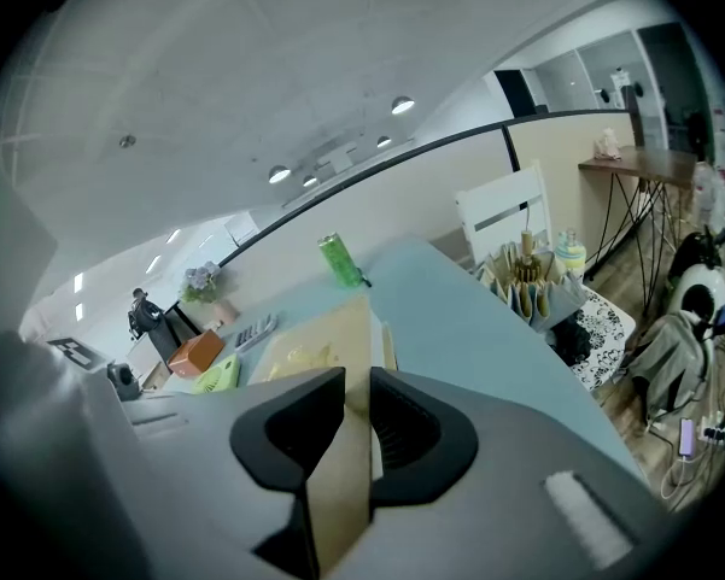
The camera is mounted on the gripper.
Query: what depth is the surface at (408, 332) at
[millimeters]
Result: 269
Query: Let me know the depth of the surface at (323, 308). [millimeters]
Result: 454
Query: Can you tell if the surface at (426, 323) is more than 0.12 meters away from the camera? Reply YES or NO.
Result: YES
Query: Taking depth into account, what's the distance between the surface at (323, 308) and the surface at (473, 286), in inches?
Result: 13.3
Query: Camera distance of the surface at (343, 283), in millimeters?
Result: 461
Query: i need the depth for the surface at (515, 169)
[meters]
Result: 0.510
